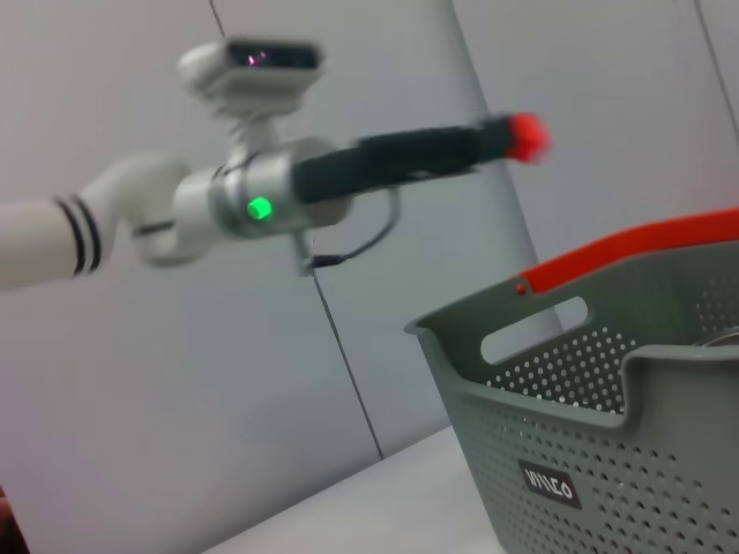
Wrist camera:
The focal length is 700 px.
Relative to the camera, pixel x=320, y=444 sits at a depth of 85 cm.
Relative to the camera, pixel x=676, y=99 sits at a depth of 63 cm.
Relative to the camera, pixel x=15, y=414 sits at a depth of 75 cm.
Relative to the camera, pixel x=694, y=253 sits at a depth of 58 cm.
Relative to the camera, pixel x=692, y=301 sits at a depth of 60 cm.
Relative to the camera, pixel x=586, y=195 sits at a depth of 79 cm.
